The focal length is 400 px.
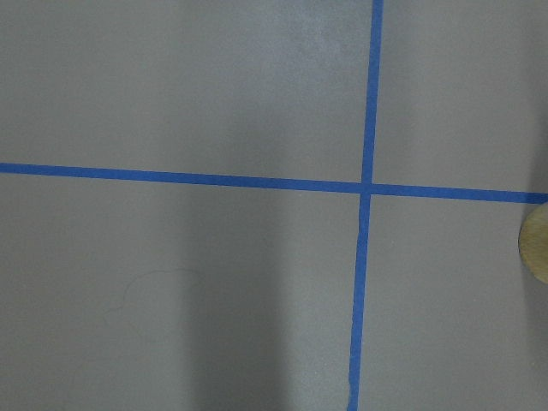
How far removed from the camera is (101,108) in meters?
0.400

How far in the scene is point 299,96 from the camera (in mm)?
382

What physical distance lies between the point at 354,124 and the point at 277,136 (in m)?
0.074

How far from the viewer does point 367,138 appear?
1.233 feet

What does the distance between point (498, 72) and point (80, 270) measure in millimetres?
447

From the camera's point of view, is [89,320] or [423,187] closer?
[423,187]

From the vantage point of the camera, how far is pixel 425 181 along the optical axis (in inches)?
14.57

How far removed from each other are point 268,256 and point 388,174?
5.44 inches

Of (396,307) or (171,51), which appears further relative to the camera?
(171,51)

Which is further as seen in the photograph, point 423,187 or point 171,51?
point 171,51

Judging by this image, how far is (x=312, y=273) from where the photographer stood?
1.242ft

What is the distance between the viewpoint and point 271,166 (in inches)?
15.11

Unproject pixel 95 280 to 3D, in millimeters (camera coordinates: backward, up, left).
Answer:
(-398, -77, 181)

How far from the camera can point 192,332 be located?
1.275 ft

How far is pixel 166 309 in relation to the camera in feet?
1.284

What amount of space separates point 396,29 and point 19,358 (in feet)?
1.635

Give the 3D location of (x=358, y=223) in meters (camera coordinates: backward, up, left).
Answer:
(-0.375, -0.018, -0.079)

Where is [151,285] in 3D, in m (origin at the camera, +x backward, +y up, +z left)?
(-0.393, -0.081, 0.123)

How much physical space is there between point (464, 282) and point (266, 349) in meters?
0.196

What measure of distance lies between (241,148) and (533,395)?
353 millimetres

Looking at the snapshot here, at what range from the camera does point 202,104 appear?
0.391m
